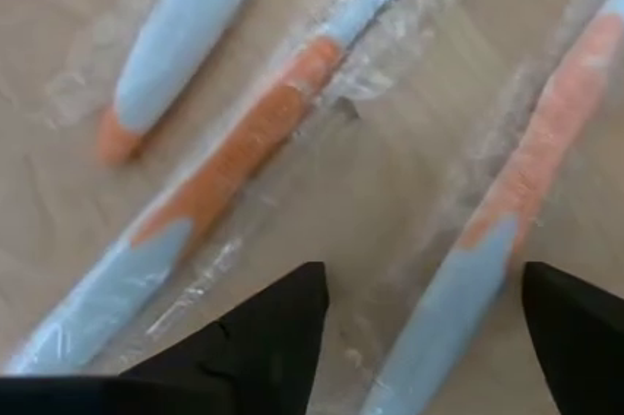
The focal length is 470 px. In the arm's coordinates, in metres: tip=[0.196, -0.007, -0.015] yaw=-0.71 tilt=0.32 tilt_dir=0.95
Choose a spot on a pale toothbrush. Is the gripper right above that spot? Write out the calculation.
Pale toothbrush: pixel (456, 300)
Spot straight below the gripper: (422, 278)
Offset right in the image ~ 0.006 m
Offset up in the image ~ -0.004 m
Image right, in the arm's axes = (cos(yaw), sin(yaw)) = (cos(-0.71), sin(-0.71)) = (0.758, -0.652)
Image up, in the arm's axes = (-sin(yaw), cos(yaw)) = (0.652, 0.758)
Move = offset right * image right + offset up * image up = 0.006 * (0.758, -0.652) + (-0.004) * (0.652, 0.758) = (0.002, -0.007) m
New position = tip + move = (0.196, -0.007) + (0.002, -0.007) = (0.198, -0.014) m
Distance to move = sqrt(0.002**2 + (-0.007)**2) = 0.007 m
Lined up (within 0.02 m)? 0.007 < 0.02, so yes
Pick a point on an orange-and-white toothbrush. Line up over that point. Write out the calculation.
Orange-and-white toothbrush: pixel (171, 227)
Spot straight below the gripper: (422, 278)
Offset right in the image ~ -0.057 m
Offset up in the image ~ 0.013 m
Image right, in the arm's axes = (cos(yaw), sin(yaw)) = (cos(-0.71), sin(-0.71)) = (0.758, -0.652)
Image up, in the arm's axes = (-sin(yaw), cos(yaw)) = (0.652, 0.758)
Move = offset right * image right + offset up * image up = -0.057 * (0.758, -0.652) + 0.013 * (0.652, 0.758) = (-0.035, 0.047) m
New position = tip + move = (0.196, -0.007) + (-0.035, 0.047) = (0.161, 0.040) m
Distance to move = sqrt((-0.035)**2 + 0.047**2) = 0.059 m
Already lined up (within 0.02 m)? 0.059 >= 0.02, so no
